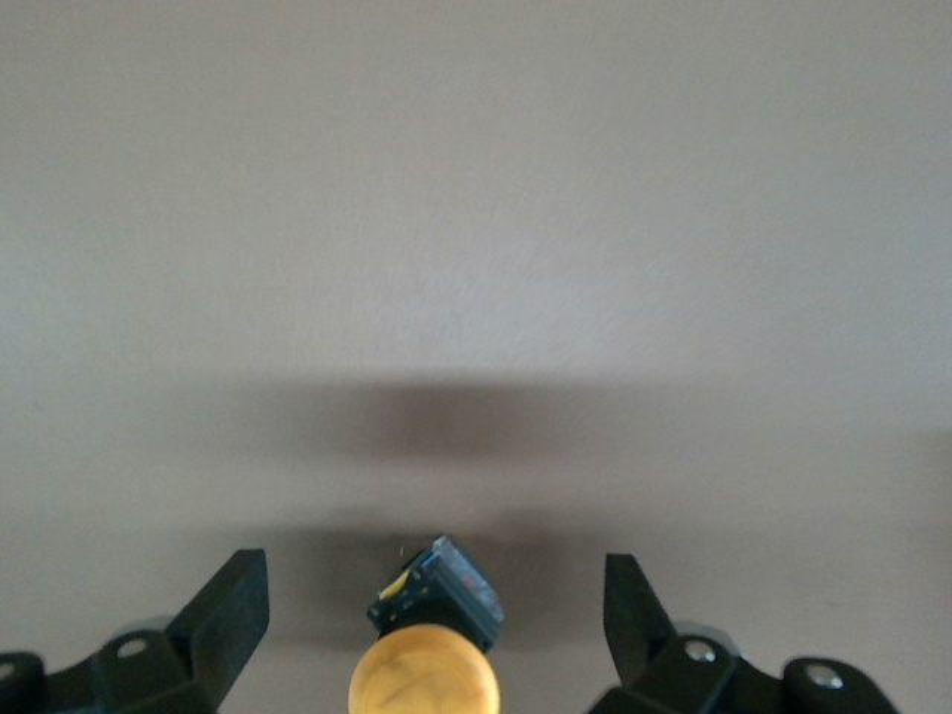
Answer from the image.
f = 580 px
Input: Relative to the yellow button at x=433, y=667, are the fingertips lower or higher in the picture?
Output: Higher.
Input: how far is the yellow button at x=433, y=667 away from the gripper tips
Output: 2.8 centimeters.
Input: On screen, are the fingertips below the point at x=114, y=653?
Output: No.
